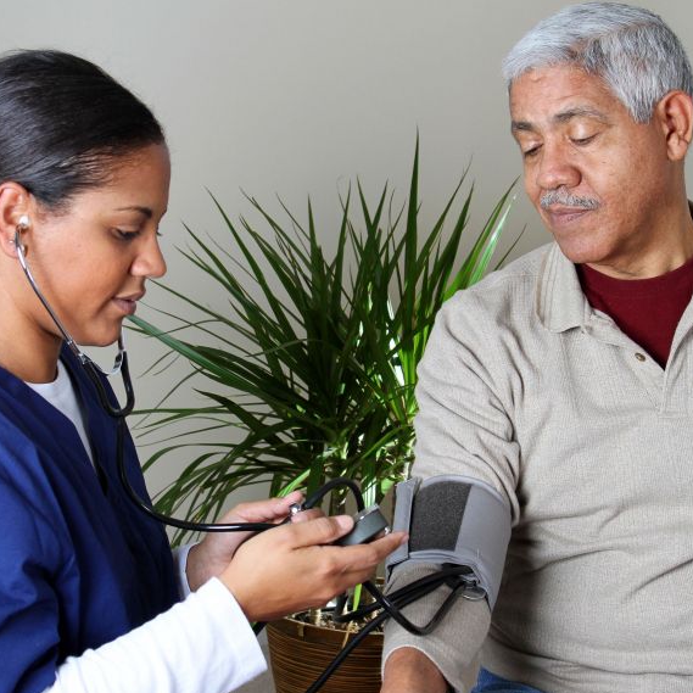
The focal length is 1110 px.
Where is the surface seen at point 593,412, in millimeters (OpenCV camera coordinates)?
(352, 94, 1578)

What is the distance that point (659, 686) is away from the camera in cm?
152

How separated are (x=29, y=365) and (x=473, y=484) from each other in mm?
619

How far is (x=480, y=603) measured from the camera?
1.45m

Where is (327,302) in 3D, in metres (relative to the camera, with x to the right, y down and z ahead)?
(-0.04, -0.09, 2.34)

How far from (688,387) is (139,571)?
2.64ft

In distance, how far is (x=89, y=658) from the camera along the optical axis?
112cm

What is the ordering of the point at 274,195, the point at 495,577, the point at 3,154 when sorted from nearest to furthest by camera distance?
the point at 3,154, the point at 495,577, the point at 274,195

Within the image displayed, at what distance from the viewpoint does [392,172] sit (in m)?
3.31

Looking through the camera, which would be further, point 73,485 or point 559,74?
point 559,74

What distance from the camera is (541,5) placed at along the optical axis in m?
3.67

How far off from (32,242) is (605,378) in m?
0.83

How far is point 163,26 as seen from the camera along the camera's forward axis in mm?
2863

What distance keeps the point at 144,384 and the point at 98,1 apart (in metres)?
0.98

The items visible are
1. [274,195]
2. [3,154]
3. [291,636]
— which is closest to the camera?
[3,154]

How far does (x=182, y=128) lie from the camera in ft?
9.60

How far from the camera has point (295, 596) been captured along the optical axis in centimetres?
119

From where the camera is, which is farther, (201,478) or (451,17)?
(451,17)

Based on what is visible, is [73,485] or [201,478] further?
[201,478]

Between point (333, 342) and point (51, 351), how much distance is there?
1.12 meters

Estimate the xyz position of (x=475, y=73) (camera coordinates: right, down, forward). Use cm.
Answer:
(41, -87, 353)

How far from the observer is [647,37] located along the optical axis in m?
1.58

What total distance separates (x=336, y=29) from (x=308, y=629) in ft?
5.80
